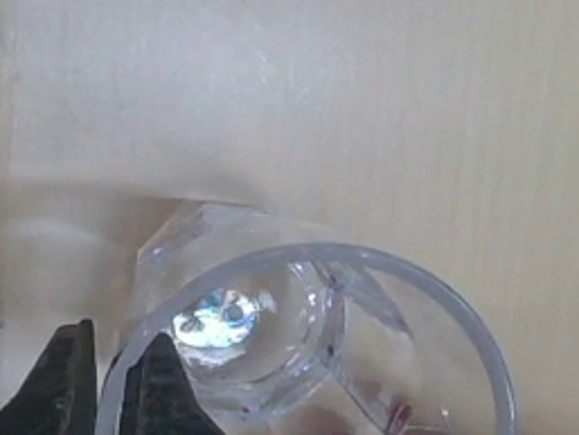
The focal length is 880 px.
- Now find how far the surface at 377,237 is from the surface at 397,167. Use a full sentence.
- From the surface at 397,167 to the surface at 377,237 it is 1.7 centimeters.
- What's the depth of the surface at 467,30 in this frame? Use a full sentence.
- As far as I can tell, the surface at 467,30 is 22.0 centimeters from the camera.
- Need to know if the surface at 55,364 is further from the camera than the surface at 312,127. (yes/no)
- no
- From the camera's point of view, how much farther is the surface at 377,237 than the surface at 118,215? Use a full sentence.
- The surface at 377,237 is farther from the camera than the surface at 118,215 by 3.2 centimeters.
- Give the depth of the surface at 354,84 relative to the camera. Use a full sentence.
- From the viewpoint of this photo, the surface at 354,84 is 20.8 centimeters away.
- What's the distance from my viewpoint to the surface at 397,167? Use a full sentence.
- From where the picture was taken, the surface at 397,167 is about 21.8 centimeters away.
